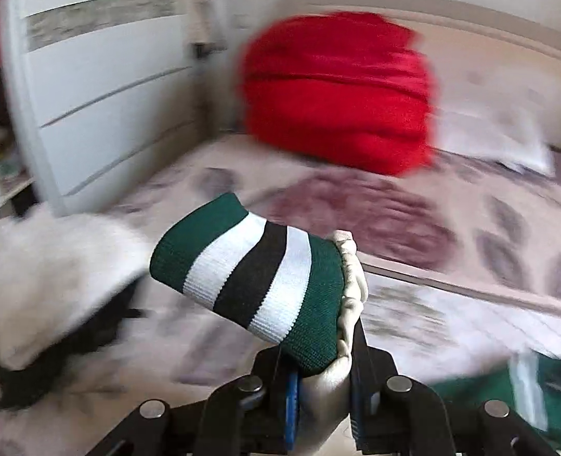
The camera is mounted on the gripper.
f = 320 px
Tell me how far it is between point [117, 101] and the white wardrobe at pixel [106, 57].
Approx. 20.5 cm.

How far is it from point [538, 136] over to point [168, 413]?
Approx. 143.2 cm.

Of point [298, 7] and point [161, 444], is the latter farther from the camera? True or false?
False.

Point to a floral bedspread, then give the depth in cm.
[423, 218], 71.5 cm

